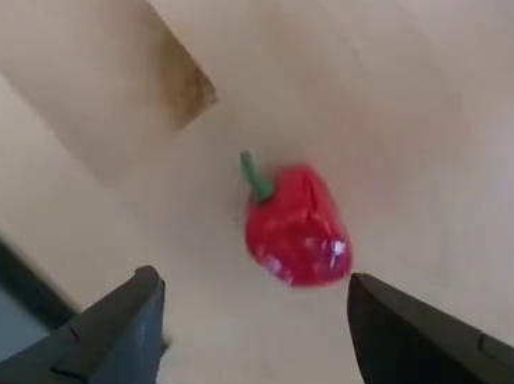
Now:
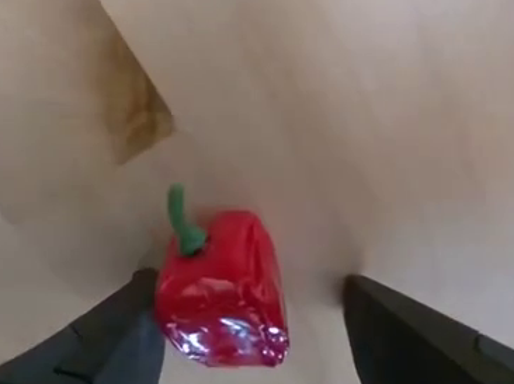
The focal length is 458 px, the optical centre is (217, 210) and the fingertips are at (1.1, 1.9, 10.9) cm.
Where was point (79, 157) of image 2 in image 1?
[147, 128]
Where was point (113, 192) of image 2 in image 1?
[177, 151]
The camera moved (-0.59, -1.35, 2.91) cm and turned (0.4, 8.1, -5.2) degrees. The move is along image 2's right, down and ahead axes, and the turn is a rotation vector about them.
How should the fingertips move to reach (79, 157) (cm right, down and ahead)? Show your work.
Same point in image 1: (147, 128)
Lens distortion: small
Without the rotation = (147, 128) rotated by (-0.4, -8.1, 5.2) degrees = (87, 120)
Shift in y = 120 - 157 = -37 px
Pixels from centre = 120 - 210 = -90 px
Depth = (focal length * move down - pixels from centre * move ahead) / shift = (458 * (-1.35) - (-90) * 2.91) / (-37) = (-618.3 - (-261.9)) / (-37) = -356.4 / (-37) = 9.6 cm
Right of the camera = (x - centre x) * depth / focal length = (79 - 217) * 9.6 / 458 = -2.9 cm
Down from the camera = (y - centre y) * depth / focal length = (157 - 210) * 9.6 / 458 = -1.1 cm
Offset = (right, down, depth) - fingertips = (-2.9, -1.1, 9.6) - (1.1, 1.9, 10.9) = (-4.0, -3.0, -1.3) cm
Would closing now pinch that exact spot? no
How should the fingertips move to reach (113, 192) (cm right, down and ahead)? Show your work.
Same point in image 1: (177, 151)
Lens distortion: small
Without the rotation = (177, 151) rotated by (-0.4, -8.1, 5.2) degrees = (116, 147)
Shift in y = 147 - 192 = -45 px
Pixels from centre = 147 - 210 = -63 px
Depth = (focal length * move down - pixels from centre * move ahead) / shift = (458 * (-1.35) - (-63) * 2.91) / (-45) = (-618.3 - (-183.33)) / (-45) = -434.97 / (-45) = 9.7 cm
Right of the camera = (x - centre x) * depth / focal length = (113 - 217) * 9.7 / 458 = -2.2 cm
Down from the camera = (y - centre y) * depth / focal length = (192 - 210) * 9.7 / 458 = -0.4 cm
Offset = (right, down, depth) - fingertips = (-2.2, -0.4, 9.7) - (1.1, 1.9, 10.9) = (-3.3, -2.3, -1.2) cm
Would closing now pinch that exact spot? no
